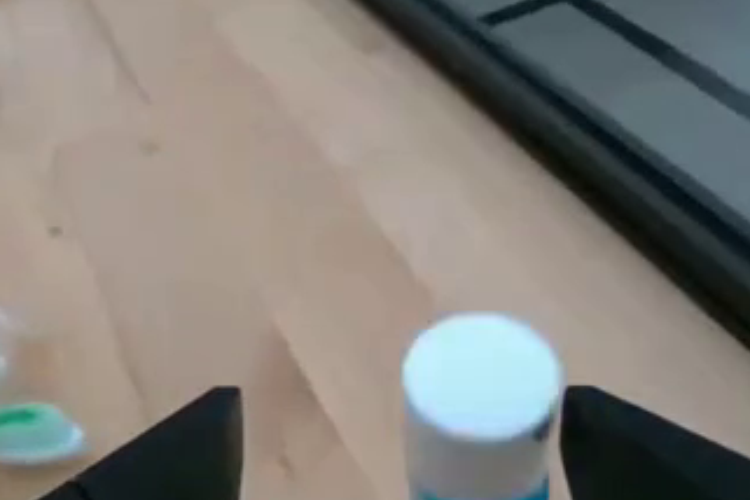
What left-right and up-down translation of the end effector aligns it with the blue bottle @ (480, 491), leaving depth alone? 1.2 centimetres right, 1.1 centimetres down
